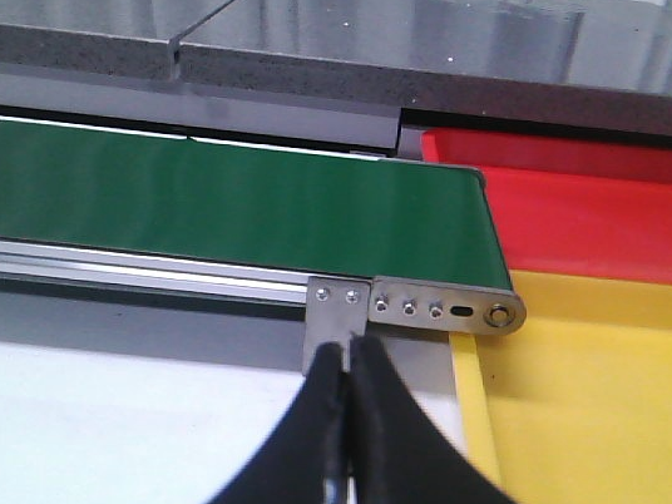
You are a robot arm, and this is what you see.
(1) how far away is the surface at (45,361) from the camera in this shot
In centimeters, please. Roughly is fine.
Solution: 35
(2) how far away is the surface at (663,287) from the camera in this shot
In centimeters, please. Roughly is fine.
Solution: 41
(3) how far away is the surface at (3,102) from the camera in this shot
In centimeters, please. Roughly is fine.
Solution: 64
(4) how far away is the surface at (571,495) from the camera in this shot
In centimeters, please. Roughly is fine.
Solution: 30
